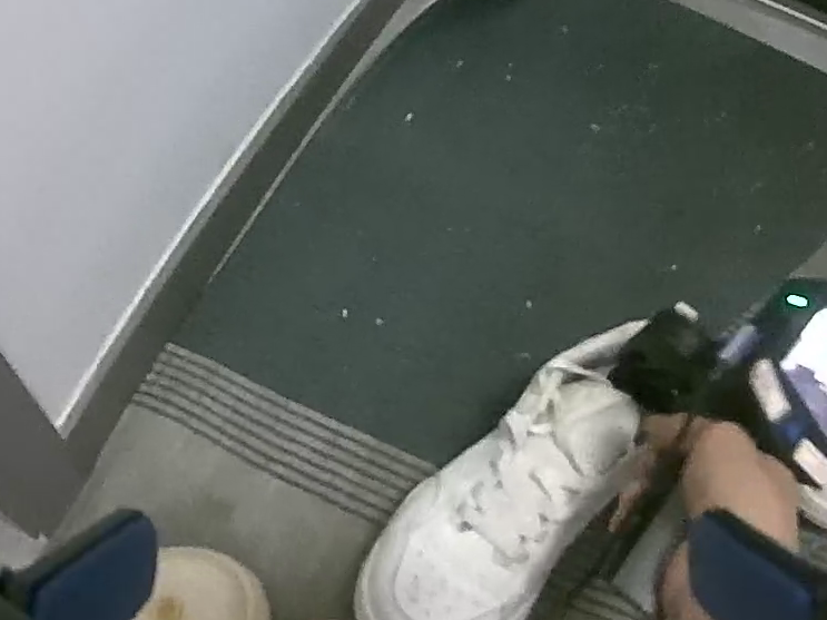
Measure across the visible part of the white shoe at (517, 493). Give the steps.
True size ≈ 8.8 cm
Endpoints: (463, 453), (576, 536)
Size in pixels = √((576 − 463)² + (536 − 453)²) = 140 px
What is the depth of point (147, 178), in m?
0.52
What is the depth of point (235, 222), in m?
0.65
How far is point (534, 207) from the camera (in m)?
0.71
